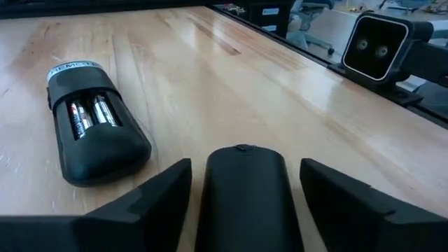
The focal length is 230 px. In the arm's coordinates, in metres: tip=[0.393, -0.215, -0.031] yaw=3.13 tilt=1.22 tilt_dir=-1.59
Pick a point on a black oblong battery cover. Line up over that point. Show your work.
Black oblong battery cover: pixel (244, 192)
Going straight down, the gripper lands at: (246, 167)
Gap right in the picture ≈ -0.003 m
Gap up in the picture ≈ -0.021 m
Picture right, in the arm's axes = (cos(yaw), sin(yaw)) = (cos(3.13), sin(3.13)) = (-1.000, 0.012)
Picture up, in the arm's axes = (-sin(yaw), cos(yaw)) = (-0.012, -1.000)
Move = gap right × picture right + gap up × picture up = -0.003 × (-1.000, 0.012) + (-0.021) × (-0.012, -1.000) = (0.003, 0.021) m
Goal = tip + move = (0.393, -0.215) + (0.003, 0.021) = (0.396, -0.194) m
Length of the move = √(0.003² + 0.021²) = 0.021 m
Lined up before the move (within 0.02 m)? 0.021 ≥ 0.02, so no
